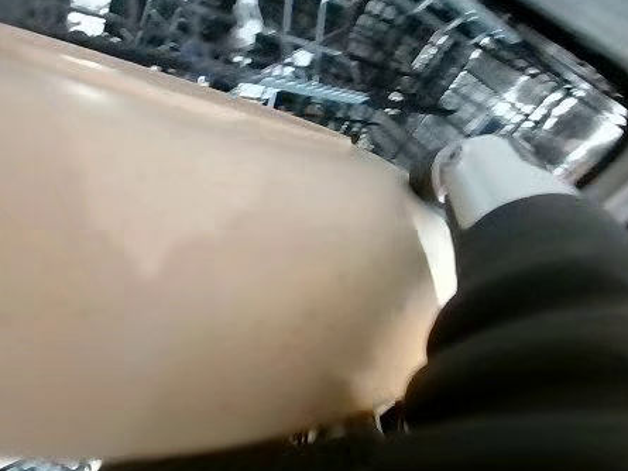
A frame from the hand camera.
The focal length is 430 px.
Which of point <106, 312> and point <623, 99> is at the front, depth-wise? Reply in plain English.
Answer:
When point <106, 312> and point <623, 99> are compared by distance to the camera, the closer is point <106, 312>.
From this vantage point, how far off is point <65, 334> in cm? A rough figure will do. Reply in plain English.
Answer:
Point <65, 334> appears at a camera distance of 7 cm.
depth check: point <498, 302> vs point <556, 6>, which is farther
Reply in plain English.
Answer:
Between point <498, 302> and point <556, 6>, the object deeper in the scene is point <556, 6>.
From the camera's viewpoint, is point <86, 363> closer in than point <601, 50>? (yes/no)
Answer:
Yes.
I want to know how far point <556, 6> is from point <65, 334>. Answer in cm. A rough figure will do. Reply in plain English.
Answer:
The direct distance between point <556, 6> and point <65, 334> works out to 26 cm.
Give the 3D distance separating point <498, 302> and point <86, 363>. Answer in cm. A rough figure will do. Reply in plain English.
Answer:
Straight-line distance, point <498, 302> to point <86, 363>: 6 cm.
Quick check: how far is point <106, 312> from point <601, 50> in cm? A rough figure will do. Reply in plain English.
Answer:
From point <106, 312> to point <601, 50> it is 25 cm.
